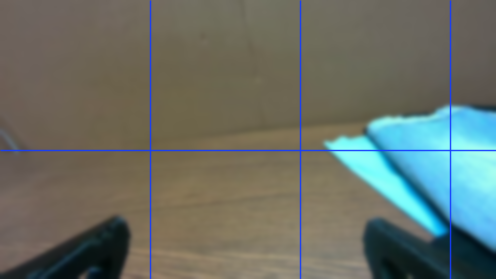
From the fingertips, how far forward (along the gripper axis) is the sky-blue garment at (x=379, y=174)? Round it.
27 centimeters
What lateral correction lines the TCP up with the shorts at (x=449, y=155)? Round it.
26 centimeters right
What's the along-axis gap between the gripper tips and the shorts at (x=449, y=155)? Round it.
21 centimeters
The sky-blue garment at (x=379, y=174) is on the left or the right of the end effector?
Right
